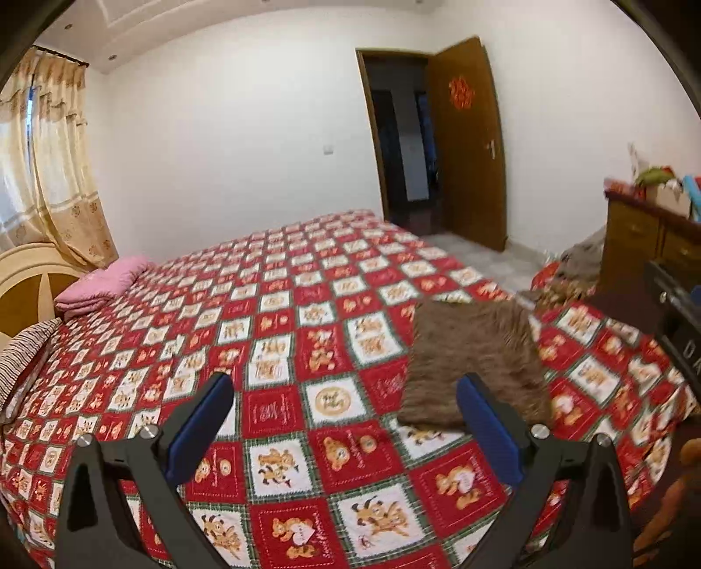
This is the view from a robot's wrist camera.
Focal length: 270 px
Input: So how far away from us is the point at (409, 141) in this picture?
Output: 3.40 meters
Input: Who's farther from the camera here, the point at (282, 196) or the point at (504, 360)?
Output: The point at (282, 196)
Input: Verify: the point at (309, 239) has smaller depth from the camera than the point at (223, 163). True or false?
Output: True
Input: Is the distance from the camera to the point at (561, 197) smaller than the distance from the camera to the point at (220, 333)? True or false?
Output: False
